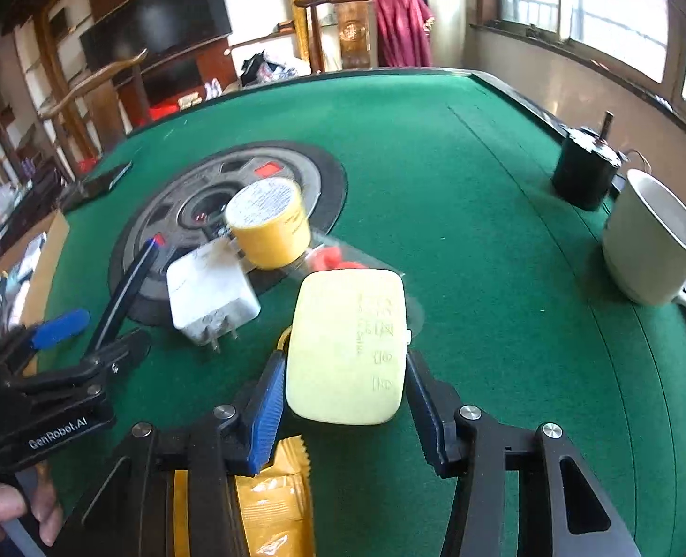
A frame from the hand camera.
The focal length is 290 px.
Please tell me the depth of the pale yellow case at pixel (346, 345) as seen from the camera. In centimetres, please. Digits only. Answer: 10.3
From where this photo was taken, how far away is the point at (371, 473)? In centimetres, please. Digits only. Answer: 9.8
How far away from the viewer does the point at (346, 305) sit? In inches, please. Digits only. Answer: 4.3
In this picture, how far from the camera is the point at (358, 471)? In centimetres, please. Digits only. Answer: 9.9
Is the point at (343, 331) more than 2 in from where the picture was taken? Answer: Yes.
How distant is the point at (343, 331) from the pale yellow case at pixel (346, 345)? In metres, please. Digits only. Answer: 0.006
